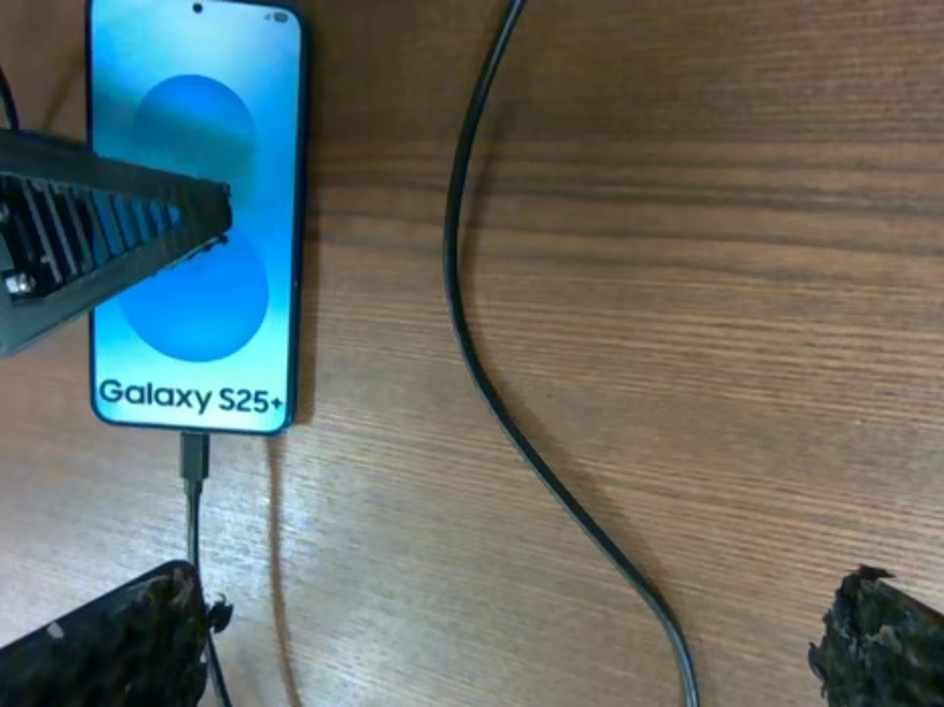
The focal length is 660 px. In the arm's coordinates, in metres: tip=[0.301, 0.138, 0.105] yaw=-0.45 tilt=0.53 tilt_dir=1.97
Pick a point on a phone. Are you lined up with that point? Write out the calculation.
Phone: pixel (199, 61)
Where the gripper would land: (678, 446)
Gap right in the image: about -0.176 m
Gap up in the image: about 0.133 m
Image right, in the arm's axes = (cos(yaw), sin(yaw)) = (cos(-0.45), sin(-0.45)) = (0.900, -0.435)
Image up, in the arm's axes = (-sin(yaw), cos(yaw)) = (0.435, 0.900)
Move = gap right * image right + gap up * image up = -0.176 * (0.900, -0.435) + 0.133 * (0.435, 0.900) = (-0.101, 0.196) m
New position = tip + move = (0.301, 0.138) + (-0.101, 0.196) = (0.200, 0.334) m
Length of the move = sqrt((-0.101)^2 + 0.196^2) = 0.220 m
Lined up (within 0.02 m)? 0.220 >= 0.02, so no
